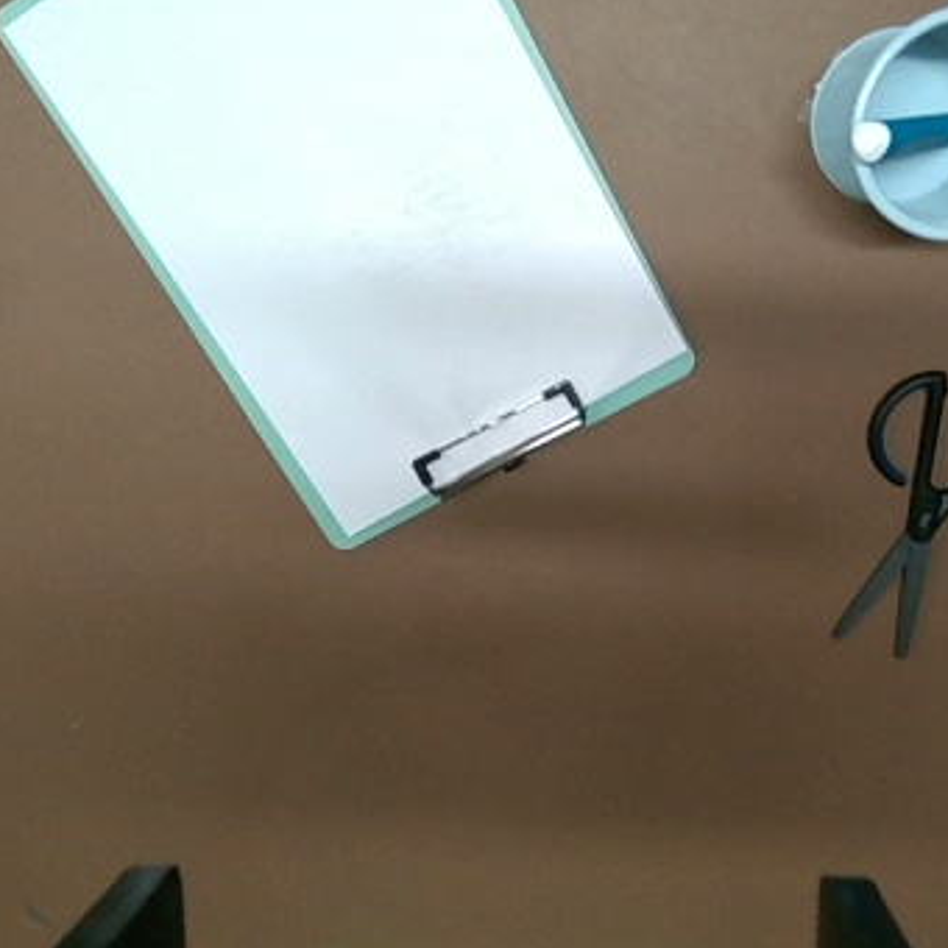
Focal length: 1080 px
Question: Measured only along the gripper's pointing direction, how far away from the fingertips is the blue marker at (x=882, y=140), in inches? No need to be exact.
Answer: 11 inches

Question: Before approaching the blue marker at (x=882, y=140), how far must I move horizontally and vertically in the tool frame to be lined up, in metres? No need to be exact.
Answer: right: 0.13 metres, then up: 0.17 metres

